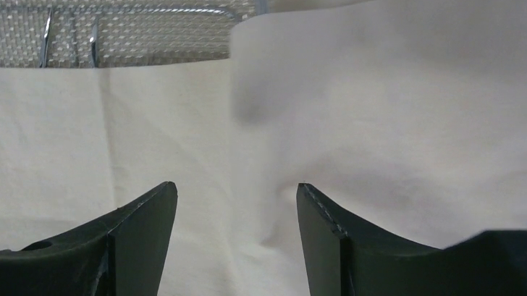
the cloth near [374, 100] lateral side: Right
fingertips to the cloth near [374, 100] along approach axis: 105 millimeters
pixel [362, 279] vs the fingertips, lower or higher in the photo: Lower
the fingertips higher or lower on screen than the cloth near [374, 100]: Lower
